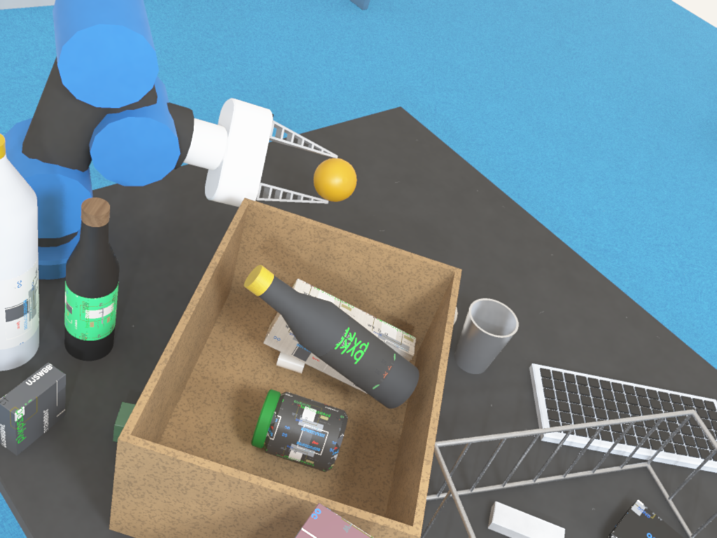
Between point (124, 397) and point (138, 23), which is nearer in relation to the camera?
point (138, 23)

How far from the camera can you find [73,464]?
3.030 feet

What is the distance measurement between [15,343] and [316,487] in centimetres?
39.5

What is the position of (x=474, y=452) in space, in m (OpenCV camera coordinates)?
(0.153, 0.243, 1.079)

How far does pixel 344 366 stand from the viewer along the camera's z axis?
926mm

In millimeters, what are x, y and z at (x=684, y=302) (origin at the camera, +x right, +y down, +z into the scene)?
(1118, 116, 2804)

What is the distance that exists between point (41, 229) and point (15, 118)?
1755mm

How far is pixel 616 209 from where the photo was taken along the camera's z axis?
3120 mm

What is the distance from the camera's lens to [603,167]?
3.325 metres

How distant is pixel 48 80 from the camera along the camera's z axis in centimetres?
97.7

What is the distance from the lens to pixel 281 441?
94.9 centimetres

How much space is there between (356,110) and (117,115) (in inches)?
87.91

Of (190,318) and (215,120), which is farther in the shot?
(215,120)

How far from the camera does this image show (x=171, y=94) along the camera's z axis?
292.6 centimetres

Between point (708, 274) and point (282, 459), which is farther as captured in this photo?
point (708, 274)

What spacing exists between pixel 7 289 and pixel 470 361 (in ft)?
2.018

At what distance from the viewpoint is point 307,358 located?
1070 mm
